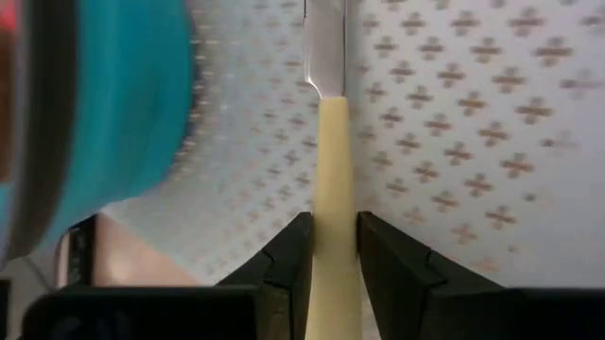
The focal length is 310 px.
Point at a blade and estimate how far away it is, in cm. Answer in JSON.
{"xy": [326, 36], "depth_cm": 10.7}
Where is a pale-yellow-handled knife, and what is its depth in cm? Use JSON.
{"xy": [335, 303], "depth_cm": 9.5}
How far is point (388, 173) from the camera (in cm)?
10.6
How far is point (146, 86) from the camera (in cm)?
12.0
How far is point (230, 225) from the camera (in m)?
0.15
